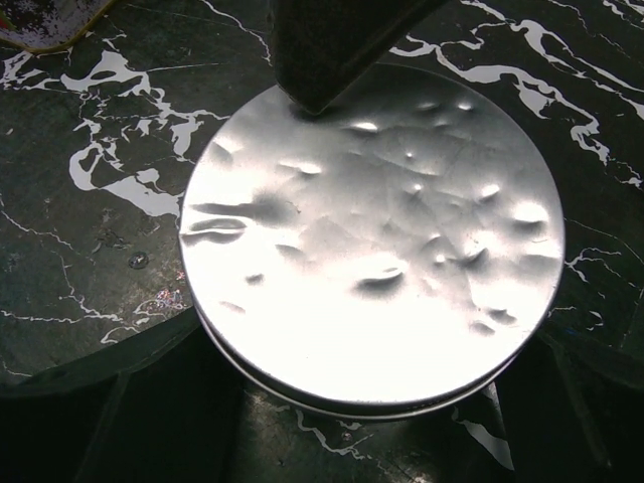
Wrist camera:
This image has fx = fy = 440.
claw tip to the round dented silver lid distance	2.5 inches
